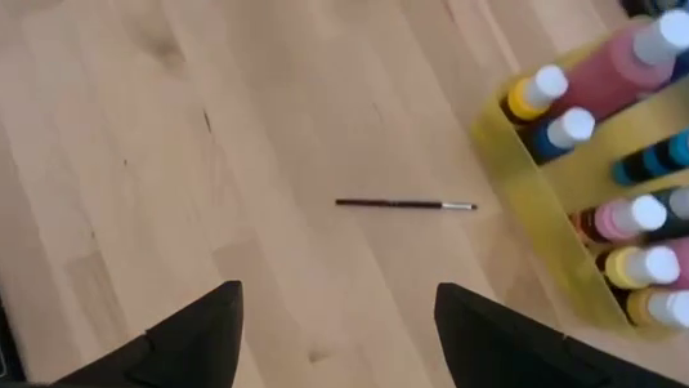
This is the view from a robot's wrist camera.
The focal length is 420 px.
fingertips → the paintbrush at (x=406, y=204): 32 centimeters
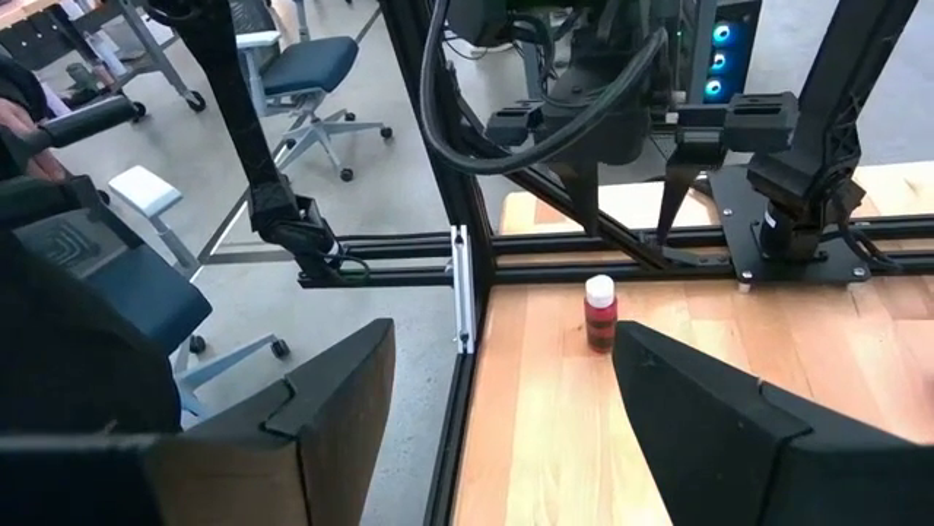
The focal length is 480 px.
fingertips → the white cap at (x=600, y=287): 38 centimeters
